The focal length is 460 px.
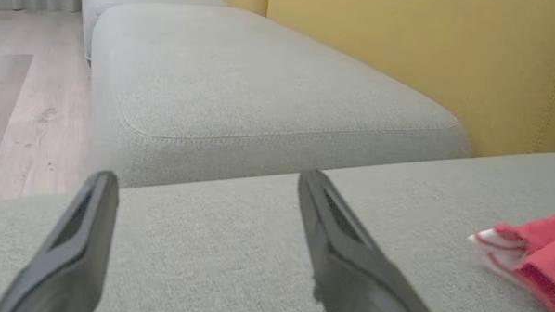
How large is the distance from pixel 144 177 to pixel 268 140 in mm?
171

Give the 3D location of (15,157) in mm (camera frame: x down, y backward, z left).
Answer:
(4, -1109, 692)

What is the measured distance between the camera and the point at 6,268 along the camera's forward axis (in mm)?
247

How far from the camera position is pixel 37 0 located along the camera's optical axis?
10.131ft

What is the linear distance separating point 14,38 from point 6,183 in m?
1.634

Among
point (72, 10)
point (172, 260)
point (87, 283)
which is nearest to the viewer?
point (87, 283)

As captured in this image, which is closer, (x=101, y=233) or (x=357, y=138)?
(x=101, y=233)

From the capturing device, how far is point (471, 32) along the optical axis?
31.85 inches

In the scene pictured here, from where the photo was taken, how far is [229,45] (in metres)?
0.896

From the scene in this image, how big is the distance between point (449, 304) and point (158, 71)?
58.7cm

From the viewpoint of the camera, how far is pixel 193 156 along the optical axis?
0.569 m

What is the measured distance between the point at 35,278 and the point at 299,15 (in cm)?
138.9

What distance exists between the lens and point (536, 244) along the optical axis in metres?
0.287

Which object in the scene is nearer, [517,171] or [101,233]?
[101,233]

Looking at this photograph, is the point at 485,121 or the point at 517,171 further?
the point at 485,121

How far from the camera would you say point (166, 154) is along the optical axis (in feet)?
1.838

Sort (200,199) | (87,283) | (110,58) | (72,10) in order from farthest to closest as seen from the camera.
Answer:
(72,10) > (110,58) > (200,199) > (87,283)

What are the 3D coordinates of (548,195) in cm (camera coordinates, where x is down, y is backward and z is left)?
(3.5, -43.9, -23.8)

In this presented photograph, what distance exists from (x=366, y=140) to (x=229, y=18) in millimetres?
737

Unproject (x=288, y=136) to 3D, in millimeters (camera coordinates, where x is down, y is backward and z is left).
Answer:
(-26, -622, -13)

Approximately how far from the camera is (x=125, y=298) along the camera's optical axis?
23.9cm

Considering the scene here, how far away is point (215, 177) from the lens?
22.78 inches
